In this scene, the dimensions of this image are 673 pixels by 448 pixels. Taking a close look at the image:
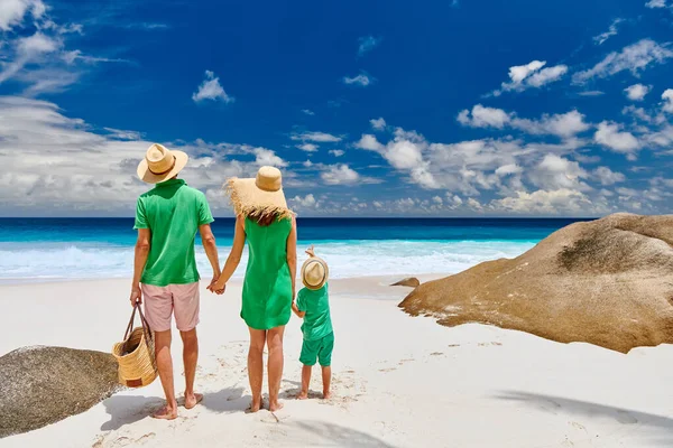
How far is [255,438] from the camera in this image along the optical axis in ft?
10.6

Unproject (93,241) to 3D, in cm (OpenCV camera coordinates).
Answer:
(-1973, 141, 3750)

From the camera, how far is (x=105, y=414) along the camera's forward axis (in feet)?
12.7

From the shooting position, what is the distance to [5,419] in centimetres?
360

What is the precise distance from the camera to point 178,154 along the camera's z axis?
12.3ft

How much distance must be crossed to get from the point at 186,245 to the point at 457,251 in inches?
917

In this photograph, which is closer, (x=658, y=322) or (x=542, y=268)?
(x=658, y=322)

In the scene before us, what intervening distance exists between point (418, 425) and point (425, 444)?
0.28m

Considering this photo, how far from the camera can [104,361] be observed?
4.56 meters

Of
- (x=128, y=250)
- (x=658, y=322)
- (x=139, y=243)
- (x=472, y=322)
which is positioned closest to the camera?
(x=139, y=243)

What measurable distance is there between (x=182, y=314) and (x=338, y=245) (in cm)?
2869

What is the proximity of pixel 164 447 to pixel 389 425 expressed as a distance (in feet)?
5.25

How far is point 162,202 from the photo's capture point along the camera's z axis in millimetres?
3461

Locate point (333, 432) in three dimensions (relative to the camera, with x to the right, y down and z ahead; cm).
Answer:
(-2, 149, 328)

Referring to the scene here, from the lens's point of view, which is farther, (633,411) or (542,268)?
(542,268)

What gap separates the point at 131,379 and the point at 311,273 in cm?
155

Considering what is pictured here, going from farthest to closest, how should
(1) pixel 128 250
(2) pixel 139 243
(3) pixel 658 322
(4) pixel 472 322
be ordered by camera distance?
(1) pixel 128 250
(4) pixel 472 322
(3) pixel 658 322
(2) pixel 139 243

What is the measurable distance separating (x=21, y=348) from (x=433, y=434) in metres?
3.66

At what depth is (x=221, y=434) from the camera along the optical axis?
331cm

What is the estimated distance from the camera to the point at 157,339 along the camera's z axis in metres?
3.58

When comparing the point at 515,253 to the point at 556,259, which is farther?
the point at 515,253

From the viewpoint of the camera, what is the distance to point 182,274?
3.49m

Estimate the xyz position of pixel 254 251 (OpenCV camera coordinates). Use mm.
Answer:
(-620, 207, 3473)
